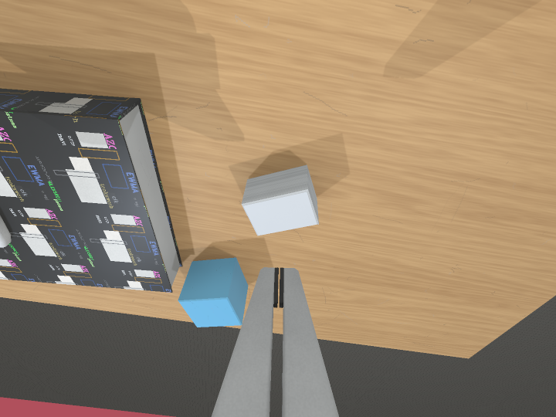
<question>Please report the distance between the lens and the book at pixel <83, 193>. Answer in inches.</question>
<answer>7.2 in</answer>
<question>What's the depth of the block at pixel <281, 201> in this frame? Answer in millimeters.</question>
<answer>177 mm</answer>
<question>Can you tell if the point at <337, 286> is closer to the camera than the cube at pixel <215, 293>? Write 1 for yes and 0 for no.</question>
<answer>0</answer>
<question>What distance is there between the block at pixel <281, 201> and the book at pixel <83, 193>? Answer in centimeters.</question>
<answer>12.5 cm</answer>
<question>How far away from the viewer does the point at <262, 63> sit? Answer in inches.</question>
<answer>6.1 in</answer>
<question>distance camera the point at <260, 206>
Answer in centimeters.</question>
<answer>18.0 cm</answer>
